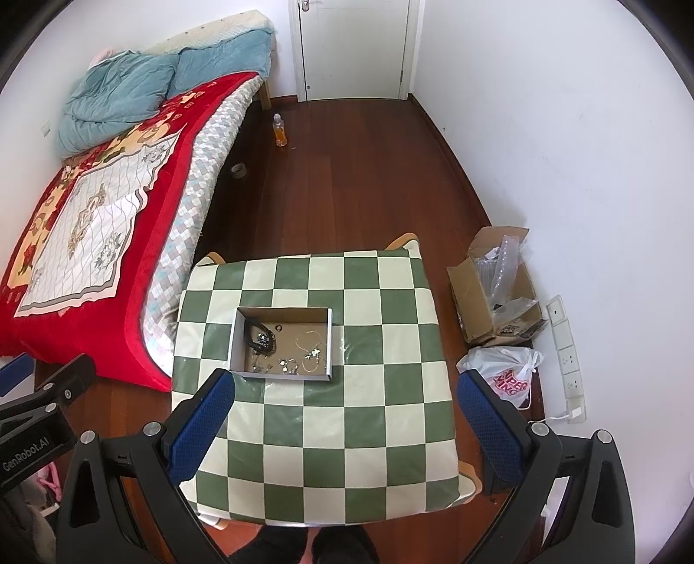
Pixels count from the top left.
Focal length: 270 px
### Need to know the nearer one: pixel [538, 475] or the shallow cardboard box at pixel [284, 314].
Pixel [538, 475]

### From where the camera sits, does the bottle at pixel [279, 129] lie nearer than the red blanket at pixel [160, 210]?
No

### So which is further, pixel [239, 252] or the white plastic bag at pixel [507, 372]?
Pixel [239, 252]

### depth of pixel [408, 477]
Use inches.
Approx. 15.8 in

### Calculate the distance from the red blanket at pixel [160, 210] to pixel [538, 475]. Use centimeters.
Approx. 88.2 cm

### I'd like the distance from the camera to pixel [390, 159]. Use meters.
Approx. 1.440 m

